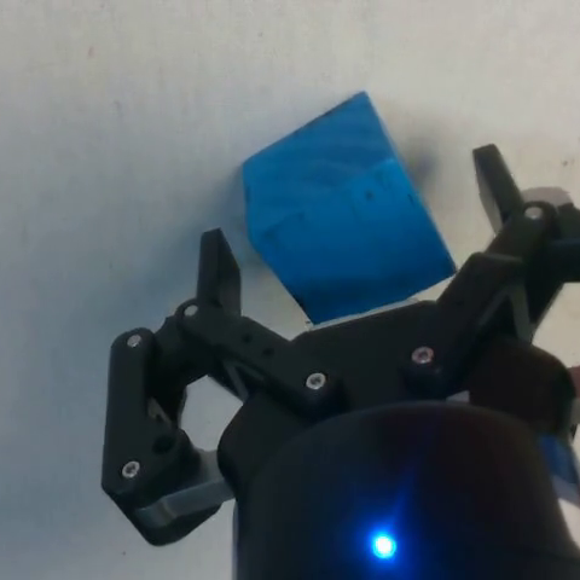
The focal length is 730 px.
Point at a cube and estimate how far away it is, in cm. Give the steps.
Position in the image: (346, 212)
Edge pixels: (262, 259), (411, 181)
Size in pixels = sqrt((411 - 262)^2 + (259 - 181)^2) = 168 px
Physical size: about 5.0 cm
Distance = focal length * physical size / size in pixels = 730 * 5.0 / 168 = 21.7 cm
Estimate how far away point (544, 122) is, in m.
0.257
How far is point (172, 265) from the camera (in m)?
0.286
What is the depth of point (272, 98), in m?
0.246
